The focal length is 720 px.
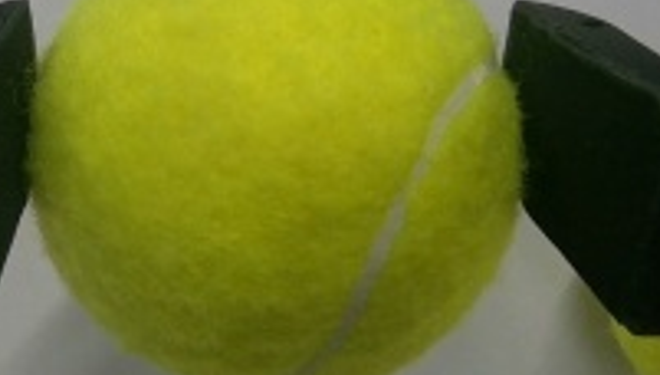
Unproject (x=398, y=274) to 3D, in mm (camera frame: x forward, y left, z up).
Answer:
(76, -7, -9)

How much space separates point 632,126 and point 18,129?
7.5cm

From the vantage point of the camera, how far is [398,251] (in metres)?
0.074

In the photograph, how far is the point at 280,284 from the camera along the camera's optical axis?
2.84 inches

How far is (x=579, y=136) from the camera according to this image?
94mm

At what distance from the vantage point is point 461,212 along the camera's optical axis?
77 mm

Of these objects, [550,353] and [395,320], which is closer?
[395,320]

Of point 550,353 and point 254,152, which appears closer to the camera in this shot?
point 254,152

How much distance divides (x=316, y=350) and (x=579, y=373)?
0.127 metres

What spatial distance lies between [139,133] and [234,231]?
0.046ft

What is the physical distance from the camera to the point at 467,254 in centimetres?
8.1

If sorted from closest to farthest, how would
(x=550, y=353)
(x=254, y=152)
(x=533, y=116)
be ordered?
(x=254, y=152) < (x=533, y=116) < (x=550, y=353)

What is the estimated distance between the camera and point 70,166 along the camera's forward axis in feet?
0.251

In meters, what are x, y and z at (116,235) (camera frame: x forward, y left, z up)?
(0.074, 0.023, -0.005)

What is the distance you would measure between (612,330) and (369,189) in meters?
0.141

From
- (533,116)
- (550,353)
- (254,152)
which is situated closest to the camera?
(254,152)

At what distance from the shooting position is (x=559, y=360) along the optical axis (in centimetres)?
18.7

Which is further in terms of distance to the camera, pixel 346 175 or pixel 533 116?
pixel 533 116

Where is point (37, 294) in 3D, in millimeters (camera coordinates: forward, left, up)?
(161, 68, -25)

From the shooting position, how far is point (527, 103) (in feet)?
0.340

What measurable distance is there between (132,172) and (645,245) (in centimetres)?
5.7

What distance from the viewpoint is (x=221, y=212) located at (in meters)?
0.069
